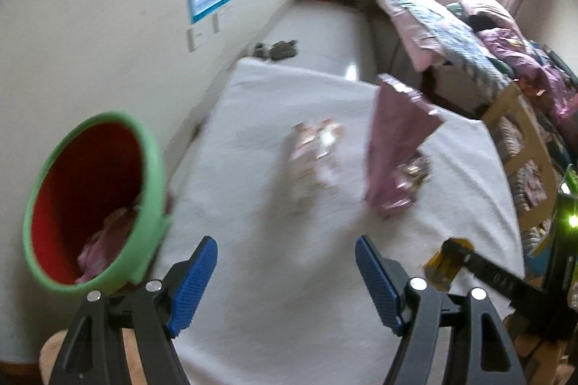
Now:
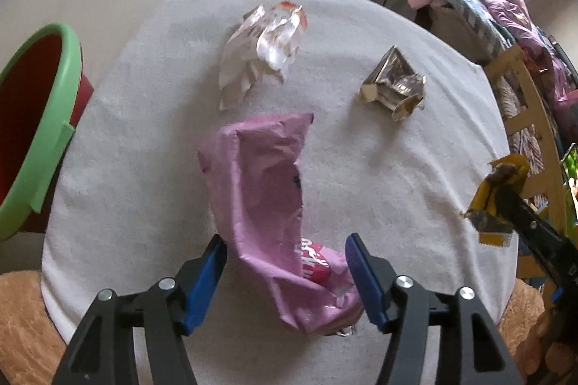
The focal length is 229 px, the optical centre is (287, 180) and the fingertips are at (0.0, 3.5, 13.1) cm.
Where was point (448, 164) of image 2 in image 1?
[453, 224]
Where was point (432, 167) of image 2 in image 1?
[439, 231]
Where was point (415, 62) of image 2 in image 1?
[422, 144]
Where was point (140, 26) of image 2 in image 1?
[206, 130]
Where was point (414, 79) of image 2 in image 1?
[421, 160]
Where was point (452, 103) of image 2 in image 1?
[455, 171]
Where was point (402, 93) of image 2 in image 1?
[412, 173]
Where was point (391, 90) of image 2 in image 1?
[404, 172]
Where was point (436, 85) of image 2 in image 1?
[441, 160]
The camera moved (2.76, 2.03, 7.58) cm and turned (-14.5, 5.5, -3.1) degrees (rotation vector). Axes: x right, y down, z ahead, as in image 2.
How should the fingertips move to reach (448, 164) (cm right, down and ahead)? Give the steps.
Same point in image 1: (453, 224)
Lens distortion: too large to triangulate
Estimated depth ≈ 18.1 cm
Right of the camera ≈ 15.6 cm
Down from the camera ≈ -1.5 cm
From the fingertips = (right, down, depth) - fingertips = (15.6, -1.5, 18.1) - (0.0, 3.5, 13.1) = (15.6, -5.0, 5.0) cm
Between the fingers? no
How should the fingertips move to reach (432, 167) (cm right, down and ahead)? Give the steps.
Same point in image 1: (439, 231)
Lens distortion: too large to triangulate
Estimated depth ≈ 17.3 cm
Right of the camera ≈ 12.8 cm
Down from the camera ≈ -1.1 cm
From the fingertips = (right, down, depth) - fingertips = (12.8, -1.1, 17.3) - (0.0, 3.5, 13.1) = (12.8, -4.6, 4.2) cm
Between the fingers? no
